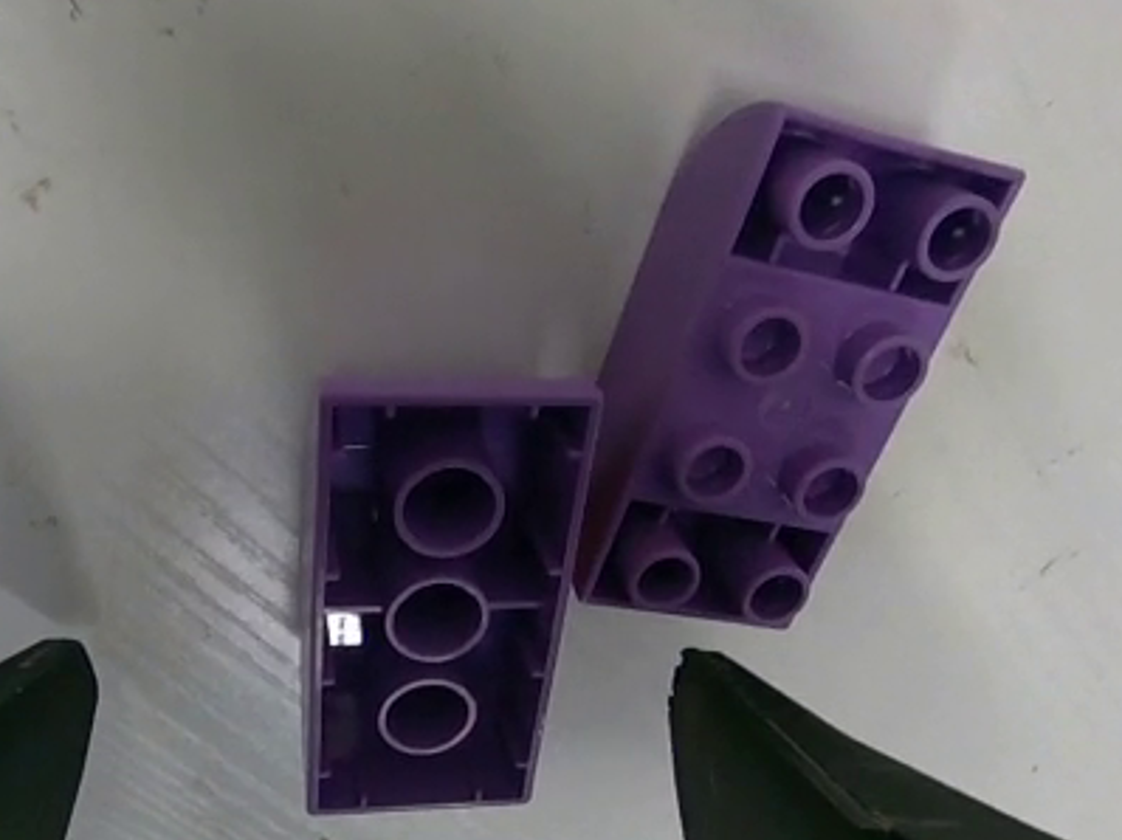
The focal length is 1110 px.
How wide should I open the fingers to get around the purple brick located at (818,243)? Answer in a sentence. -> Side to side, the width of the purple brick located at (818,243) is about 0.036 m.
